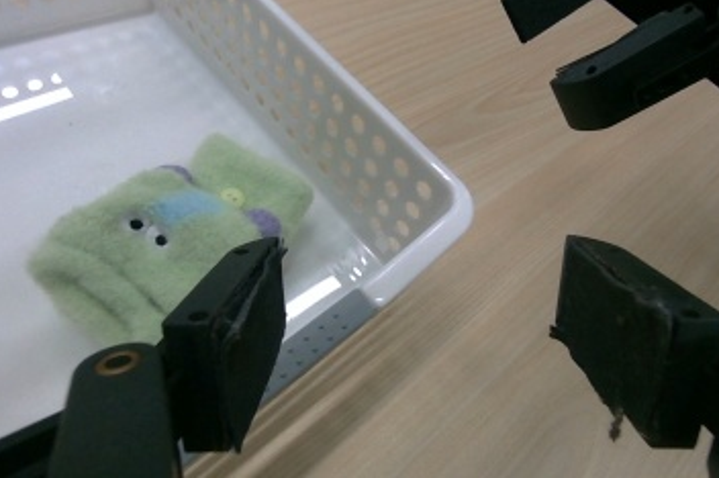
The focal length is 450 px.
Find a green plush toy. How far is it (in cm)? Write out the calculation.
Location: (127, 252)
Edges: (65, 313), (263, 159)
Span in pixels = sqrt((263 - 65)^2 + (313 - 159)^2) = 251 px
Real span ≈ 10.5 cm
Distance = focal length * real span / span in pixels = 450 * 10.5 / 251 = 18.8 cm
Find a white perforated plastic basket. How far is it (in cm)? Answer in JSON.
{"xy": [107, 74], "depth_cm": 27.4}
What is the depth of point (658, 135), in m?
0.37
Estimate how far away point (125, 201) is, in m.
0.18
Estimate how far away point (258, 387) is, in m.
0.08
